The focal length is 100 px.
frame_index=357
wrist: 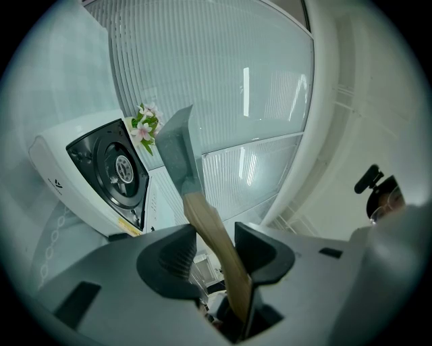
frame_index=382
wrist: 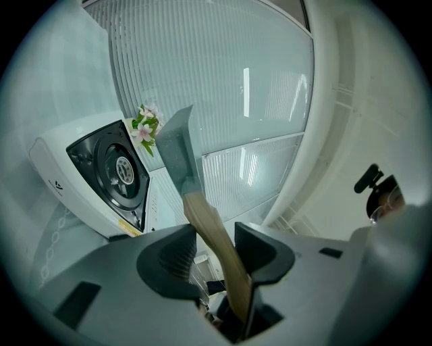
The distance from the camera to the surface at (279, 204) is 2.04 metres.
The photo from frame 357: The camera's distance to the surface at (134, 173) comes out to 0.24 metres.
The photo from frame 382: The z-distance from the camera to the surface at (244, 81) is 0.47 metres.
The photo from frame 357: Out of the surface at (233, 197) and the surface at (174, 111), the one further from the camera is the surface at (233, 197).
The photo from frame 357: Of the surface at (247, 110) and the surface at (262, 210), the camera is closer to the surface at (247, 110).
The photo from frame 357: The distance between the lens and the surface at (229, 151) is 0.72 metres.
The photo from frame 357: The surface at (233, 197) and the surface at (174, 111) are 0.96 metres apart.
